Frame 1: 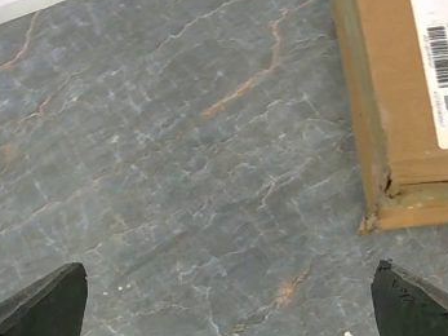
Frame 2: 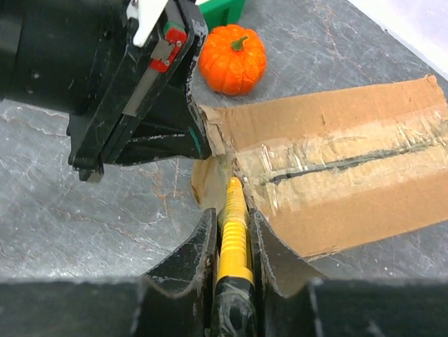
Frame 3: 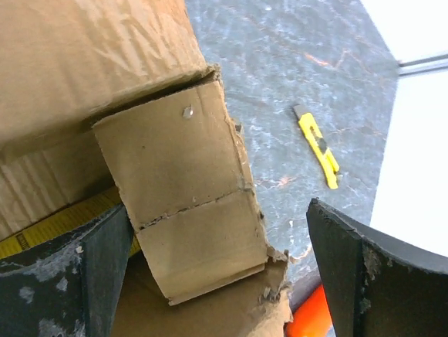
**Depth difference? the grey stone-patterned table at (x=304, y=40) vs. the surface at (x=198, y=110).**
By about 0.268 m.

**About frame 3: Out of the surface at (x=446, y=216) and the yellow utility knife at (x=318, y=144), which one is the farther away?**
The surface at (x=446, y=216) is the more distant one.

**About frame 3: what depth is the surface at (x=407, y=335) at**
It's roughly 0.071 m from the lens.

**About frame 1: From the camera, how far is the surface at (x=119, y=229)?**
0.425 m from the camera.

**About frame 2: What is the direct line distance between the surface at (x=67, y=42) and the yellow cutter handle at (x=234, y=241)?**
It comes to 0.102 m.

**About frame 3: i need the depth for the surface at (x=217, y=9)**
0.294 m or so.

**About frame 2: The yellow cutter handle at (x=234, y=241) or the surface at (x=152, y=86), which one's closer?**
Should be the yellow cutter handle at (x=234, y=241).

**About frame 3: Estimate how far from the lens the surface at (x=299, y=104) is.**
About 0.383 m.

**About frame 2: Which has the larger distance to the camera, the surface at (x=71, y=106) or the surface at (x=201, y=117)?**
I'd go with the surface at (x=201, y=117).

